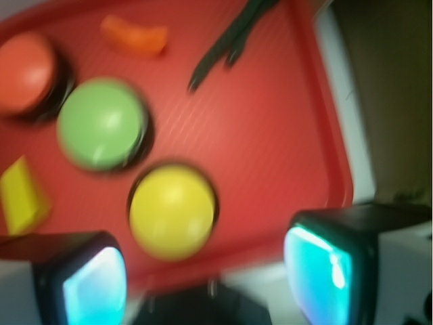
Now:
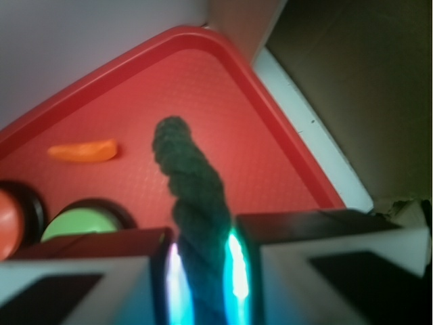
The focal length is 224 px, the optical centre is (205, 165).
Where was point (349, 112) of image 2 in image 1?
[388, 90]
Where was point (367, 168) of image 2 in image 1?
[384, 152]
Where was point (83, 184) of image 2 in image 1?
[120, 68]
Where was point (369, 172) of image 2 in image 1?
[384, 158]
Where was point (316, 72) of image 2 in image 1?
[371, 44]
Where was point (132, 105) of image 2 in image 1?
[190, 13]
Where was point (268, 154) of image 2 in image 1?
[299, 104]
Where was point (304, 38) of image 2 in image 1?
[370, 9]
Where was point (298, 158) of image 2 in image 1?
[326, 117]
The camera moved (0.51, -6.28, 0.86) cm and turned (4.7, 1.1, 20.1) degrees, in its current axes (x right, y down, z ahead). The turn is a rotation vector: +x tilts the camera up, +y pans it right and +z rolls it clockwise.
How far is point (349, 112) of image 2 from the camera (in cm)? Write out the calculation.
Same point in image 1: (388, 90)
Lens distortion: too large to triangulate
Depth by eye ≈ 20.9 cm
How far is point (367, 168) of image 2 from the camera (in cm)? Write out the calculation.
Same point in image 1: (384, 152)
Lens distortion: too large to triangulate
Depth by eye ≈ 22.7 cm
